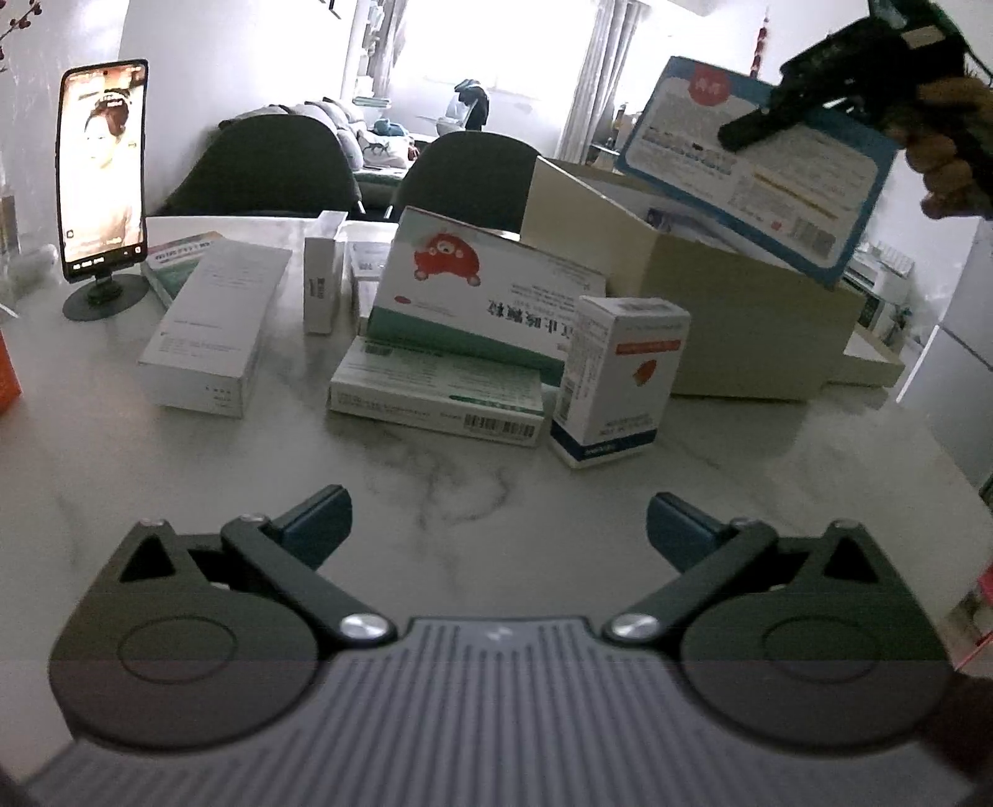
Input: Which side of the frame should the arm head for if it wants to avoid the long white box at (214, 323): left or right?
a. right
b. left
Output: a
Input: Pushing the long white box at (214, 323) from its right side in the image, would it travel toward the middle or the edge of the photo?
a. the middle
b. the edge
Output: b
